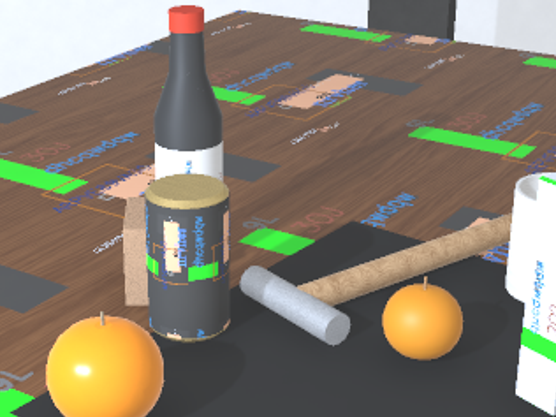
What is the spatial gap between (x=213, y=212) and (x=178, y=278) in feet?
0.198

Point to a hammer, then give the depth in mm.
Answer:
(365, 278), 1010 mm

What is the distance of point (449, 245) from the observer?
1.069 m

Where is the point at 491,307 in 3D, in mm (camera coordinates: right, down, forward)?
(178, 82, 1010)

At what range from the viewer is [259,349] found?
93.6cm

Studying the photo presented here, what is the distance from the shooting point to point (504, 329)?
0.974 metres

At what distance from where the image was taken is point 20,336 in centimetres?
94.8

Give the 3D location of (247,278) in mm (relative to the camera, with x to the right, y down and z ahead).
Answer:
(-26, 60, 1005)

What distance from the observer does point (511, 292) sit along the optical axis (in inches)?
40.60

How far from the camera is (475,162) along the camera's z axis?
1.328m

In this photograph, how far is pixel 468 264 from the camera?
1.085m

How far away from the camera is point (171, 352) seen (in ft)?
3.045

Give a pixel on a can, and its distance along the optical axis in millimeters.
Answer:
(187, 256), 910 millimeters
